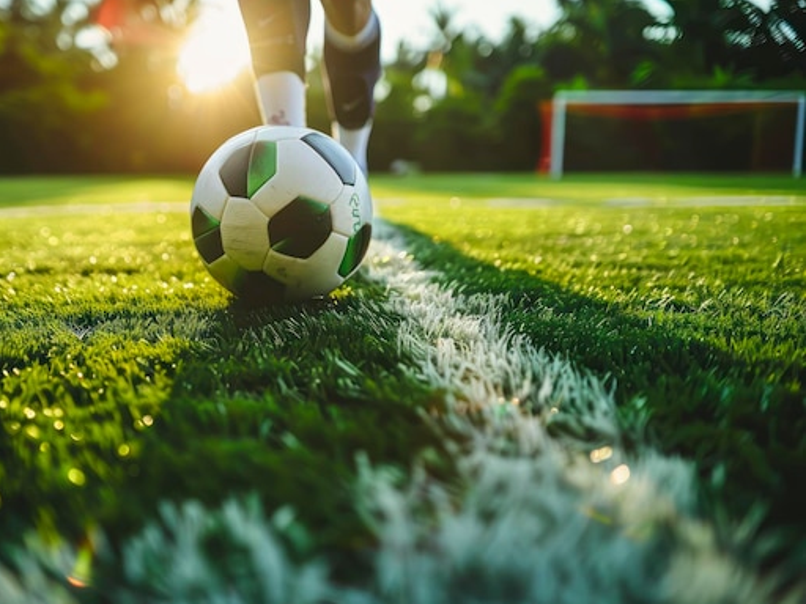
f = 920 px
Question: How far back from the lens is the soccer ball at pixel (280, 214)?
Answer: It's about 43.8 in away.

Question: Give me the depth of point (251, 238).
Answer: It's about 43.9 in away.

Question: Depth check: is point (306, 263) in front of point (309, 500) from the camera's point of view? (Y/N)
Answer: N

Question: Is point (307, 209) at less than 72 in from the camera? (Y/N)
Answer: Y

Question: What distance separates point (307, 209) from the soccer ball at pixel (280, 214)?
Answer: The distance is about 1.3 in.

